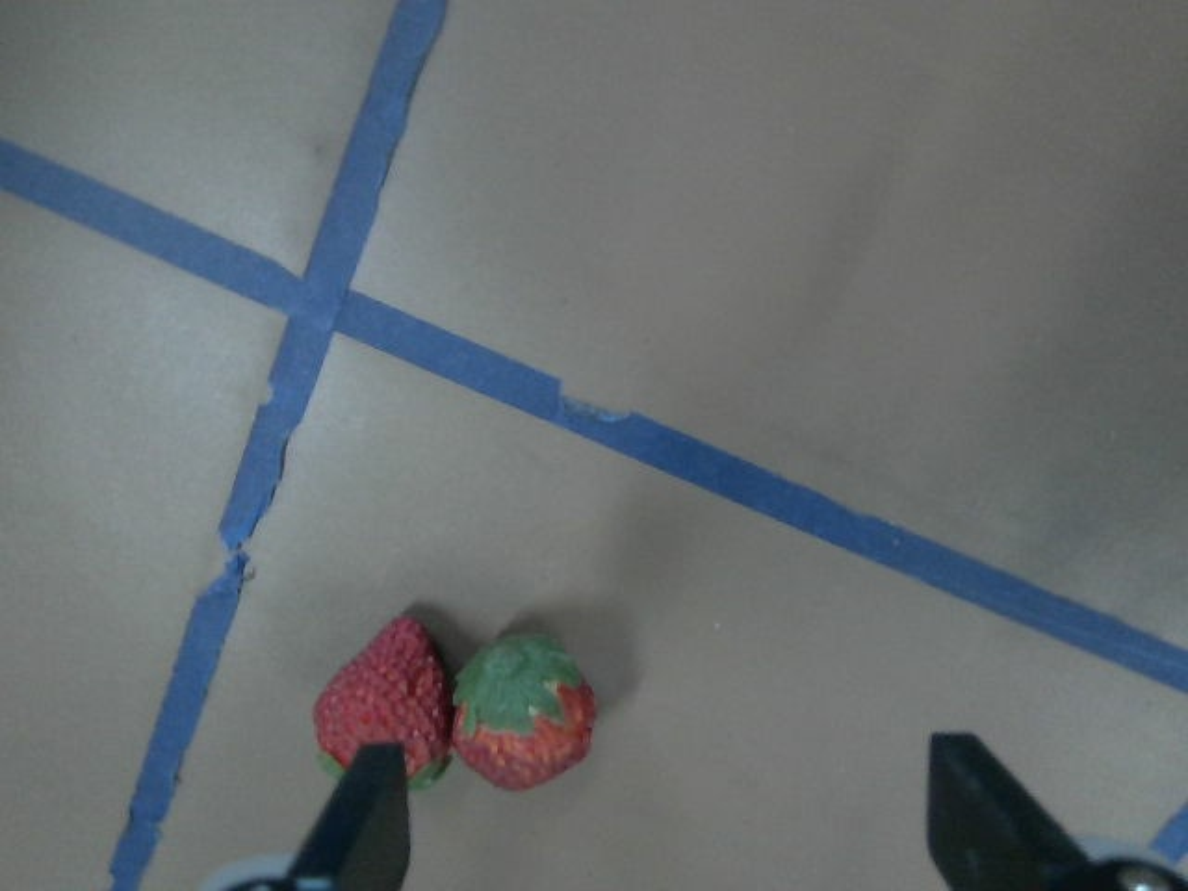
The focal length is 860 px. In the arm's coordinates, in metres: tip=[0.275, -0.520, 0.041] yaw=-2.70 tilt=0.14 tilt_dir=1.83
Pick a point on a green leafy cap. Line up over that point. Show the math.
Green leafy cap: pixel (513, 676)
Where the gripper would land: (654, 646)
Offset right in the picture ≈ -0.030 m
Offset up in the picture ≈ 0.004 m
Picture right, in the arm's axes = (cos(yaw), sin(yaw)) = (cos(-2.70), sin(-2.70)) = (-0.904, -0.427)
Picture up, in the arm's axes = (-sin(yaw), cos(yaw)) = (0.427, -0.904)
Move = offset right * picture right + offset up * picture up = -0.030 * (-0.904, -0.427) + 0.004 * (0.427, -0.904) = (0.029, 0.009) m
New position = tip + move = (0.275, -0.520) + (0.029, 0.009) = (0.304, -0.511) m
Distance to move = sqrt(0.029^2 + 0.009^2) = 0.030 m
Lined up before moving (within 0.02 m)? 0.030 >= 0.02, so no
